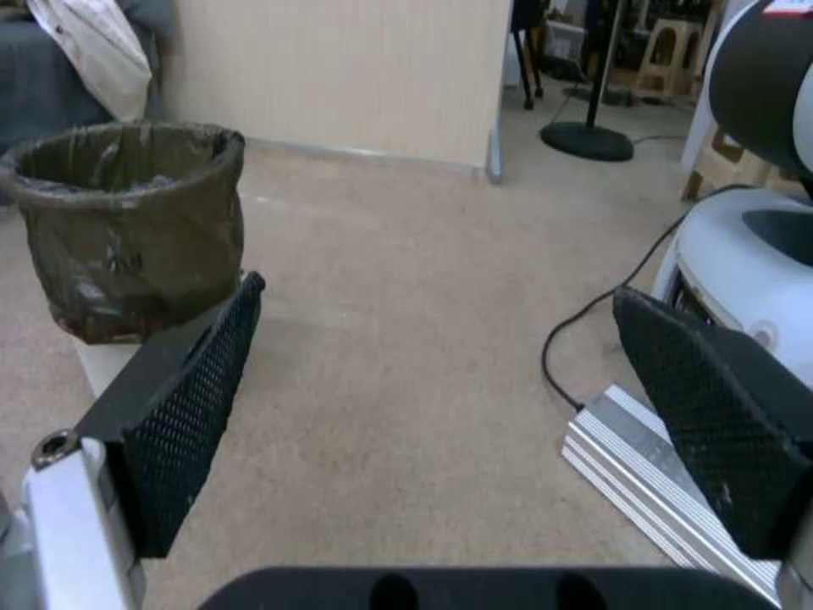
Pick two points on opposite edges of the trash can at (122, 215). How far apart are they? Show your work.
Physical size ≈ 25.9 cm
Endpoints: (122, 124), (122, 342)
Size in pixels = 342 - 124 = 218 px
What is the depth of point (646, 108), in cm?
274.3
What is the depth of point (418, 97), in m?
1.388
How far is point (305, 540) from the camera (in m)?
0.432
